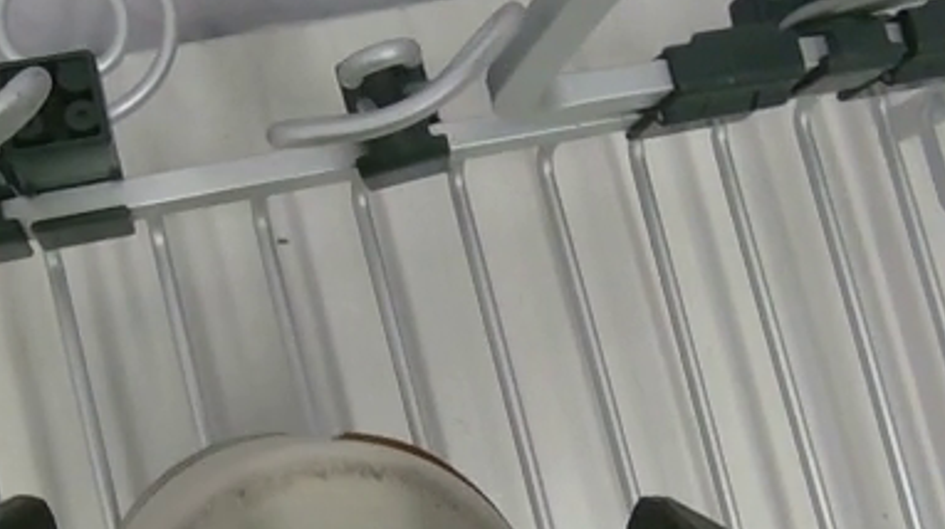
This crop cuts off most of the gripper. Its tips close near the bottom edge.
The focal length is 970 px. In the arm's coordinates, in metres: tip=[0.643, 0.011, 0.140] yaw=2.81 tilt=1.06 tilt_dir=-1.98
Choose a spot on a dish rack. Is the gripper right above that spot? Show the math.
Dish rack: pixel (778, 320)
Spot straight below the gripper: (339, 515)
Error right in the image ≈ 0.146 m
Error up in the image ≈ 0.064 m
Image right, in the arm's axes = (cos(yaw), sin(yaw)) = (cos(2.81), sin(2.81)) = (-0.946, 0.326)
Image up, in the arm's axes = (-sin(yaw), cos(yaw)) = (-0.326, -0.946)
Move = error right × image right + error up × image up = 0.146 × (-0.946, 0.326) + 0.064 × (-0.326, -0.946) = (-0.159, -0.013) m
Target = tip + move = (0.643, 0.011) + (-0.159, -0.013) = (0.484, -0.002) m
Length of the move = √((-0.159)² + (-0.013)²) = 0.160 m
Lined up (within 0.02 m)? 0.160 ≥ 0.02, so no
